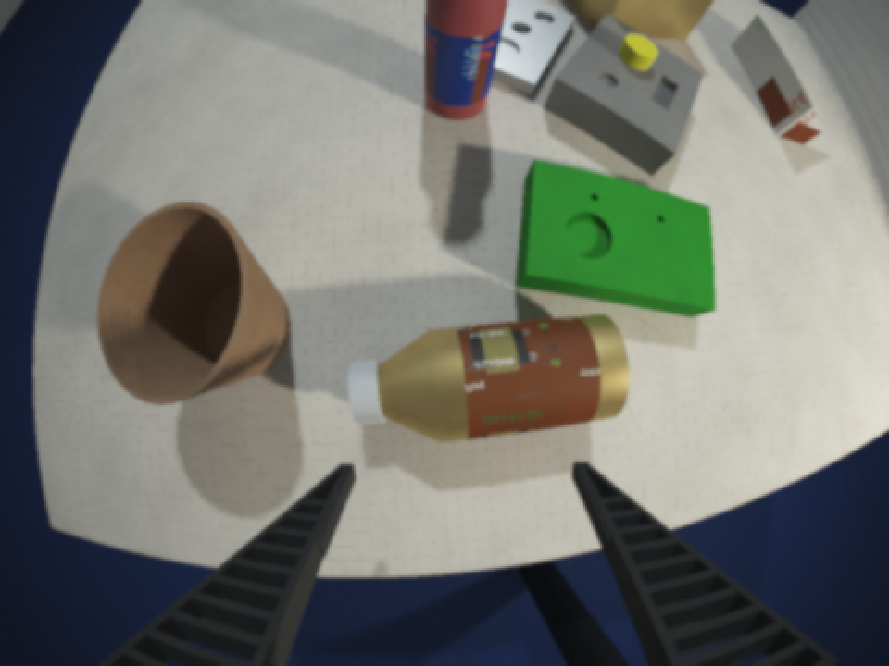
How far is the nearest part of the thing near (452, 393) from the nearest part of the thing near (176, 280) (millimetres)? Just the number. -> 41
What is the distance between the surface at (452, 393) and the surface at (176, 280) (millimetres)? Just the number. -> 158
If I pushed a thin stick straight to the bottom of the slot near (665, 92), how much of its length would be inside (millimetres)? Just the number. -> 6
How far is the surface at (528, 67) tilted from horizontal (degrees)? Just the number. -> 1
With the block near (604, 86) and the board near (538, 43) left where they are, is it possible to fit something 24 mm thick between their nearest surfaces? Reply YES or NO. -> NO
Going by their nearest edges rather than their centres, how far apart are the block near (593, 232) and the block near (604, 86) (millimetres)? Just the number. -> 28
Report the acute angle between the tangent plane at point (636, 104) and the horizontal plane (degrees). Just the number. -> 0
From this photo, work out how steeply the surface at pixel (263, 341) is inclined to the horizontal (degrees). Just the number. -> 81
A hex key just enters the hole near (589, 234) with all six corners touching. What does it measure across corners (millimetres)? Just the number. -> 28
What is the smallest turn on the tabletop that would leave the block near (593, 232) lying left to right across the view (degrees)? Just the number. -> 7
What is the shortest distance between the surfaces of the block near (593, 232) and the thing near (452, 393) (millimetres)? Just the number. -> 15
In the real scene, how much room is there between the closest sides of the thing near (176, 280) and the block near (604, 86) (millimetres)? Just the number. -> 207
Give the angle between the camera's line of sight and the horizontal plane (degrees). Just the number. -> 83
